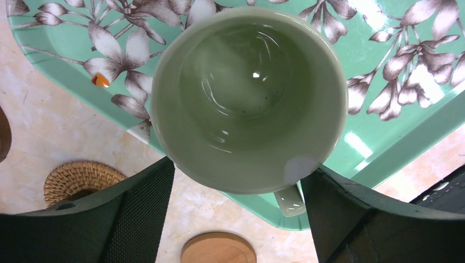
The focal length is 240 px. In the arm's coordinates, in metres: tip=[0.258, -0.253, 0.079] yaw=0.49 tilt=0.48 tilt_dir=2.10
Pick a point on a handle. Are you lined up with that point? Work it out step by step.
Handle: at (289, 199)
Going straight down, the gripper lands at: (236, 162)
Gap right in the image ≈ 0.031 m
Gap up in the image ≈ -0.012 m
Image right, in the arm's axes = (cos(yaw), sin(yaw)) = (cos(0.49), sin(0.49)) = (0.882, 0.471)
Image up, in the arm's axes = (-sin(yaw), cos(yaw)) = (-0.471, 0.882)
Move = gap right × image right + gap up × image up = 0.031 × (0.882, 0.471) + (-0.012) × (-0.471, 0.882) = (0.033, 0.004) m
Target = tip + move = (0.258, -0.253) + (0.033, 0.004) = (0.291, -0.249) m
Distance to move = √(0.033² + 0.004²) = 0.033 m
Lined up (within 0.02 m)? 0.033 ≥ 0.02, so no
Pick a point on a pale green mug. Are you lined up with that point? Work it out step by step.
Pale green mug: at (249, 105)
Going straight down, the gripper lands at: (236, 162)
Gap right in the image ≈ 0.008 m
Gap up in the image ≈ 0.031 m
Image right, in the arm's axes = (cos(yaw), sin(yaw)) = (cos(0.49), sin(0.49)) = (0.882, 0.471)
Image up, in the arm's axes = (-sin(yaw), cos(yaw)) = (-0.471, 0.882)
Move = gap right × image right + gap up × image up = 0.008 × (0.882, 0.471) + 0.031 × (-0.471, 0.882) = (-0.008, 0.031) m
Target = tip + move = (0.258, -0.253) + (-0.008, 0.031) = (0.250, -0.222) m
Distance to move = √((-0.008)² + 0.031²) = 0.032 m
Lined up (within 0.02 m)? 0.032 ≥ 0.02, so no
